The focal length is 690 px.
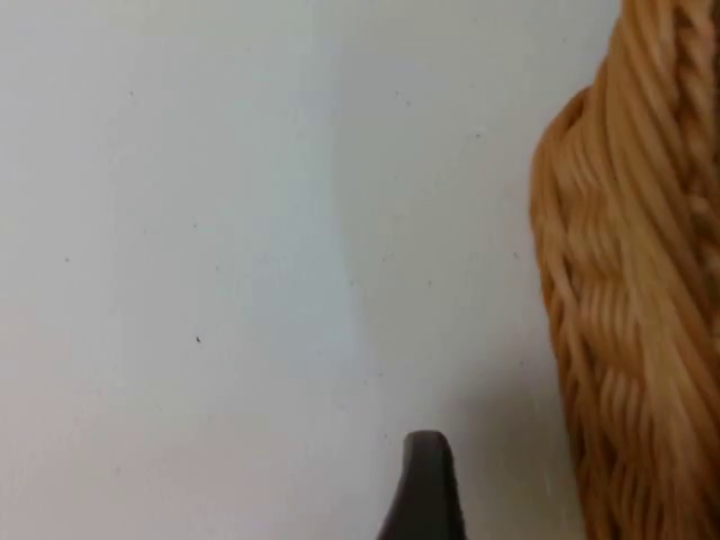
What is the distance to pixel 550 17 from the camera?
0.582ft

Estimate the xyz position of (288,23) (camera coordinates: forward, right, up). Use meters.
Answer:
(0.157, -0.017, 0.059)

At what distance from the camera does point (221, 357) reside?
0.144m

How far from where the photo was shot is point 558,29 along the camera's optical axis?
6.99 inches

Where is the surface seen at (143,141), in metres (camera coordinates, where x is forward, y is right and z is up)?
(0.143, -0.045, 0.029)

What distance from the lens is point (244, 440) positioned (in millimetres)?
144

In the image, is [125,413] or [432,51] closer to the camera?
[125,413]

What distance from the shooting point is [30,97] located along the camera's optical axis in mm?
135

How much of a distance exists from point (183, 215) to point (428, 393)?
67mm

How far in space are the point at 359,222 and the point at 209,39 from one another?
5.1cm

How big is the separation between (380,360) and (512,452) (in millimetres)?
40

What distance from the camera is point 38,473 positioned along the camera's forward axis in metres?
0.130

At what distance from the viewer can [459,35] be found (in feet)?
0.565

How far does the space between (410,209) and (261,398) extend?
0.056 m

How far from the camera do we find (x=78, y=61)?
0.139 metres

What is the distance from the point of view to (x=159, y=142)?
14.4 cm

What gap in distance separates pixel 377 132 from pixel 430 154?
1.4cm

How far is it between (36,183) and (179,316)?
0.037 meters

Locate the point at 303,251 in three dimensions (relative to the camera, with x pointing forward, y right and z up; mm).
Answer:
(153, -14, 7)
